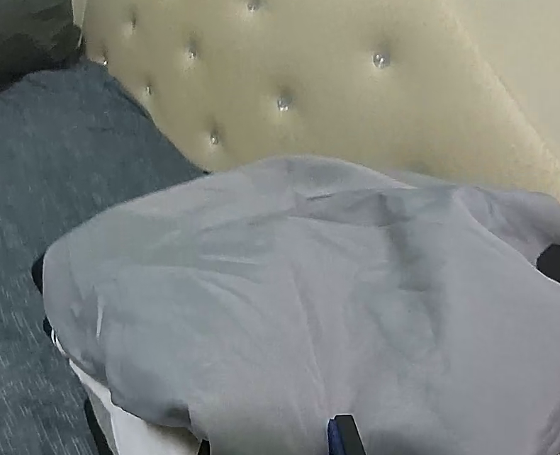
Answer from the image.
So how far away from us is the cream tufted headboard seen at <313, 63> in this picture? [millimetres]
463 mm from the camera.
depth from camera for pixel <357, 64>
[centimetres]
Roughly 42.7 cm from the viewpoint.
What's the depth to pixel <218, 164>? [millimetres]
Approximately 607 mm.
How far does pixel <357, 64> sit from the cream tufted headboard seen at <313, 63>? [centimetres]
They're about 5.6 cm apart.
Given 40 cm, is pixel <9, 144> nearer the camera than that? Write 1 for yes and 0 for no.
0
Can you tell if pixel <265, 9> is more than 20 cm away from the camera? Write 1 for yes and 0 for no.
1
